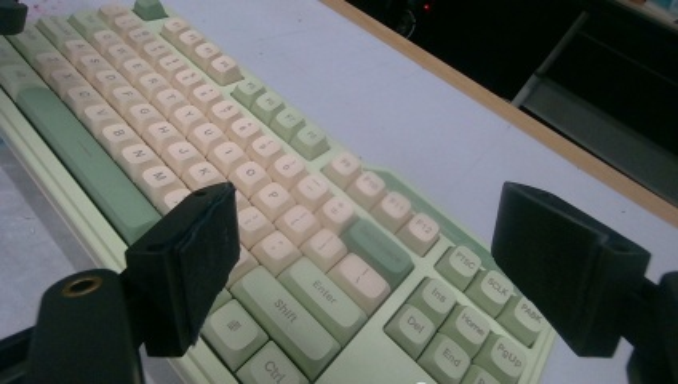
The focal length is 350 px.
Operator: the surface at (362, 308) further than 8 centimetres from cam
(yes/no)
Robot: Yes
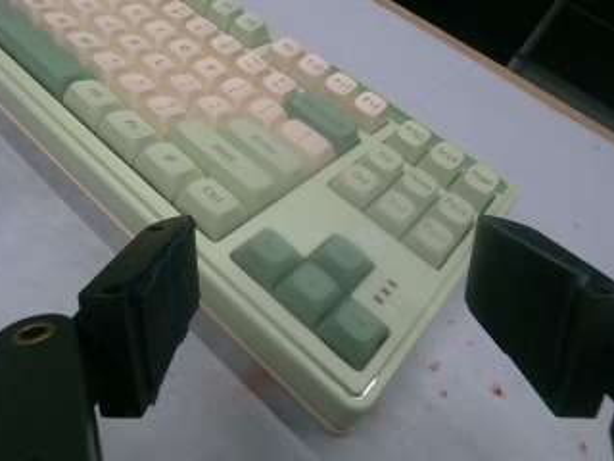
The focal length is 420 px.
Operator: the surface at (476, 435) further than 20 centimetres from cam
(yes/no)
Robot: No
